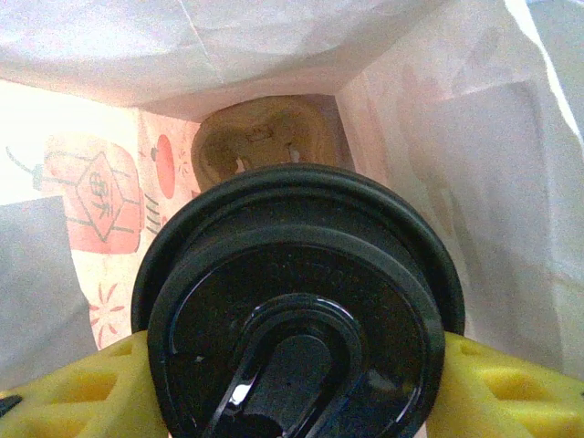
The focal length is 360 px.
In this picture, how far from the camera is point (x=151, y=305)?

Around 93 mm.

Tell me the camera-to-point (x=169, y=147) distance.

Around 216 mm.

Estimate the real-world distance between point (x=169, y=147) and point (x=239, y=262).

Around 165 mm.

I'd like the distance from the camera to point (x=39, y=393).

Around 66 mm.

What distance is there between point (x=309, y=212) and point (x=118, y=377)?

Around 51 mm.

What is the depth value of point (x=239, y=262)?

Around 74 mm.

